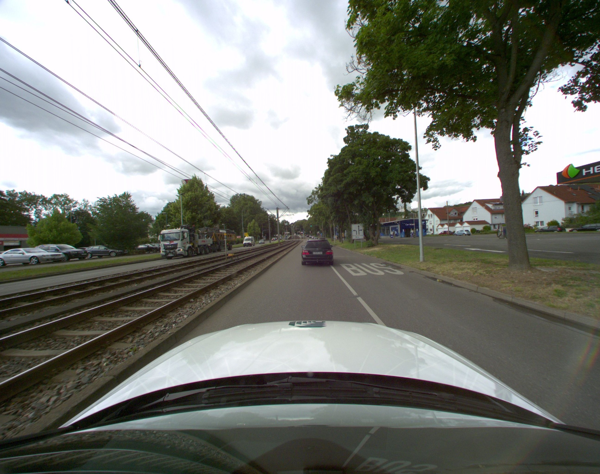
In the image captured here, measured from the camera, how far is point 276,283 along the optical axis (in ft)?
24.9

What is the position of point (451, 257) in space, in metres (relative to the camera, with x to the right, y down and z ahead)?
(7.24, 1.04, 11.07)

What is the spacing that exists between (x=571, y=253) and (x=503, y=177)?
6420 mm

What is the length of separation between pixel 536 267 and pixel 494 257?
3365mm

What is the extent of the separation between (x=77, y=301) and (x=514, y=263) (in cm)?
1213

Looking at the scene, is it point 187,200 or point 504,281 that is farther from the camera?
point 187,200

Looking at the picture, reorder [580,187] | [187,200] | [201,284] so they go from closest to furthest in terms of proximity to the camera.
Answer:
[201,284], [187,200], [580,187]

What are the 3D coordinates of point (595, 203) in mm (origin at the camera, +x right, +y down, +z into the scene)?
(58572, -6301, 45080)

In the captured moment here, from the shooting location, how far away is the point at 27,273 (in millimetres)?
13887

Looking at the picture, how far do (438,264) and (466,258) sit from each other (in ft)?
4.72

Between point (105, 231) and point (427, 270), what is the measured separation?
34401 mm

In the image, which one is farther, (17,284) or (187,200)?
(187,200)

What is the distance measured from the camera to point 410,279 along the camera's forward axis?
25.7ft

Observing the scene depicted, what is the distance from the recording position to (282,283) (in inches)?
297

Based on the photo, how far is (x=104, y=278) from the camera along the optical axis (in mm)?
9541

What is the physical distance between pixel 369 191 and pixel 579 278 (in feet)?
67.3

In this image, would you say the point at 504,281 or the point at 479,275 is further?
the point at 479,275

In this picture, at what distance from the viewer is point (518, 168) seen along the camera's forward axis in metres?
6.61

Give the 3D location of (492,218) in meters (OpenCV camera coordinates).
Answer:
(51.88, -4.61, 61.86)

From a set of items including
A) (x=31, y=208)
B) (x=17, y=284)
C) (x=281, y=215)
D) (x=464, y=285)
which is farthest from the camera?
(x=31, y=208)

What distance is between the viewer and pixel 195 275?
8699 mm

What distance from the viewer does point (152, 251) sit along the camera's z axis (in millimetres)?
33439

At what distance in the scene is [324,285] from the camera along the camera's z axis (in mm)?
7114
